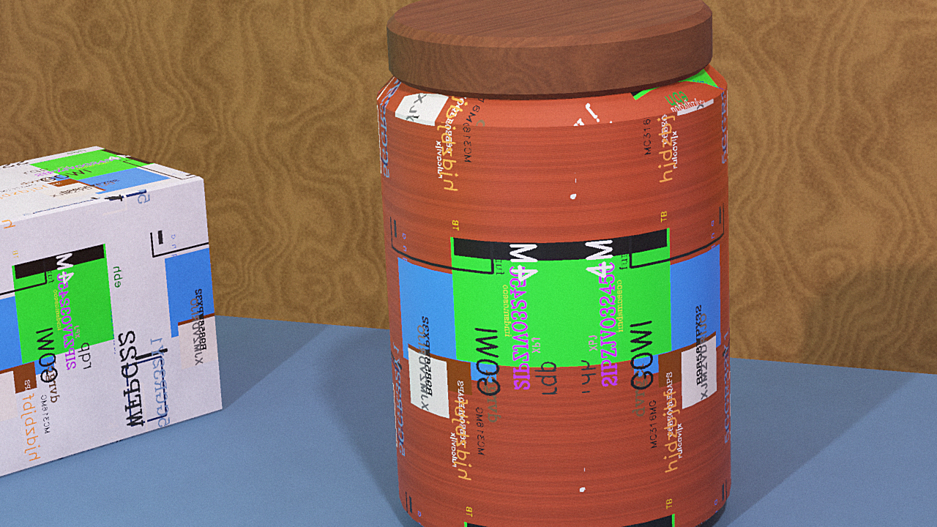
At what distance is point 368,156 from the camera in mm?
936

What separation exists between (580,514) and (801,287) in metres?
0.382

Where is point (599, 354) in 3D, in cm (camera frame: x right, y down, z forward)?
(3.1, 2.2, 50.7)

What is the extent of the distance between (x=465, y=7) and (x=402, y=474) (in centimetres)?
12.1

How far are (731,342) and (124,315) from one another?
0.352 meters

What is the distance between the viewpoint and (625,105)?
495 millimetres

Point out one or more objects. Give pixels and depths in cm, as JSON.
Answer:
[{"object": "jar", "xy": [557, 262], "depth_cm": 49.9}]

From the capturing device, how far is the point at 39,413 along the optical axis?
1.983 feet

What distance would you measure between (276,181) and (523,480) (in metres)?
0.461

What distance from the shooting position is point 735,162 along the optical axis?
2.870ft

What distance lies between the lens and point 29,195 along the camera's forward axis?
0.612 metres

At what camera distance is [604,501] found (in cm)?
51.7

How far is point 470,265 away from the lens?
0.506 m

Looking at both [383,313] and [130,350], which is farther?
[383,313]

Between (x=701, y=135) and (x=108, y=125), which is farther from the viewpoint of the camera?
(x=108, y=125)

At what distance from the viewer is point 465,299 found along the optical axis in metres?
0.509

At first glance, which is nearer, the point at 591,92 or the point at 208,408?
the point at 591,92

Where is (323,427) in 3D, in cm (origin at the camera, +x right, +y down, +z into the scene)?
(-4.3, 4.8, 62.9)
